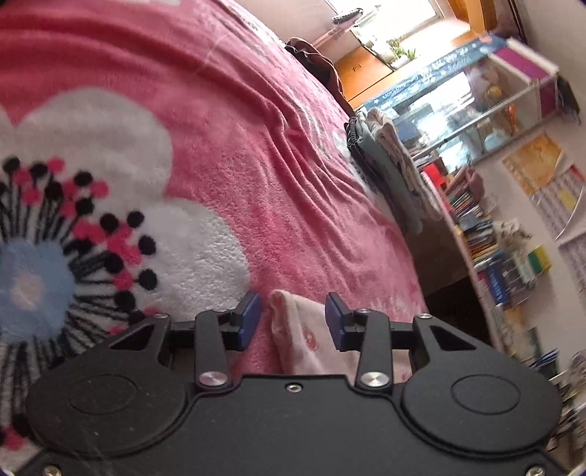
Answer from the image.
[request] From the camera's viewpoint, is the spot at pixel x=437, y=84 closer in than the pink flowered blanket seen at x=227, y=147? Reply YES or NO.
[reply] NO
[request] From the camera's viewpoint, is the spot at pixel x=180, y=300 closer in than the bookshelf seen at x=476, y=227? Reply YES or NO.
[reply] YES
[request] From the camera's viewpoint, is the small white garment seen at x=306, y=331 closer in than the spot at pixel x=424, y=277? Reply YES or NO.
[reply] YES
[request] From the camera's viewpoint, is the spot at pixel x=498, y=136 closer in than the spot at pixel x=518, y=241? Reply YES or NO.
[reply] NO
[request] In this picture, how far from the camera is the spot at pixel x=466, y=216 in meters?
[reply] Maybe 1.32m.
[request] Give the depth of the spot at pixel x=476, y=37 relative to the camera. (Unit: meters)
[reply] I'd estimate 1.44m.
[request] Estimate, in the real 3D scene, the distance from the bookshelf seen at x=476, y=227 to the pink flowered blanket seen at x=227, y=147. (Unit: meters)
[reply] It's about 1.52m.
